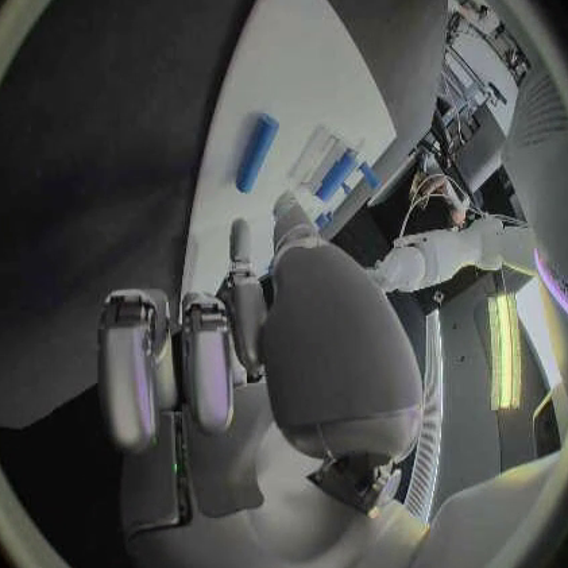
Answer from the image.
The range from the camera to the blue bar located at x=258, y=150 is 4.2 inches.
Measured in 3D, the distance from the blue bar located at x=258, y=150 to pixel x=366, y=87 is 5.6 inches.
Pixel x=366, y=87 has a depth from the camera of 5.3 inches.
From the look of it, pixel x=126, y=219 is 3.5 inches from the camera.
In this image, the depth of pixel x=435, y=248 is roughly 13.7 inches.
Pixel x=158, y=184 has a depth from the camera of 3.6 inches.
Pixel x=221, y=157 lies at roughly 4.2 inches from the camera.
A string stretched from pixel x=158, y=184 to pixel x=221, y=157 would measure 1.8 inches.
